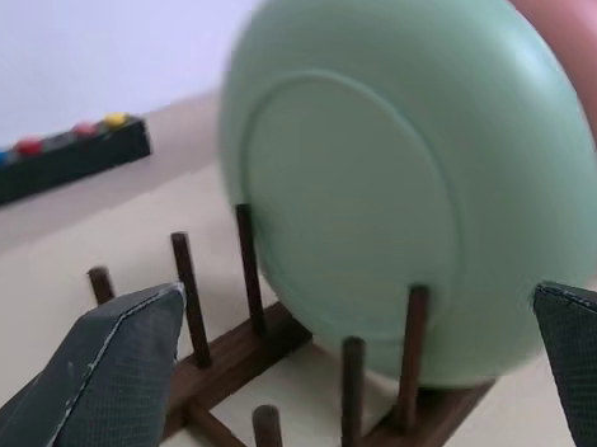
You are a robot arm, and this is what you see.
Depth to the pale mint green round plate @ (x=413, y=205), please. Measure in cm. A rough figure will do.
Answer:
About 18 cm.
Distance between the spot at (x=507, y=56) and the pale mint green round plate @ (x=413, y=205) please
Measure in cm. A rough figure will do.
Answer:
Roughly 6 cm in a straight line.
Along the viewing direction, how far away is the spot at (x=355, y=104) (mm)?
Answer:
It's 183 mm away.
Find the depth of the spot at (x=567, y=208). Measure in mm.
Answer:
Approximately 153 mm.
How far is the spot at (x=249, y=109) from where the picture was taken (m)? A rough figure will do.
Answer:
Approximately 0.23 m.
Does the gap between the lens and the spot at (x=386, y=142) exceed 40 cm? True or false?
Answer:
False
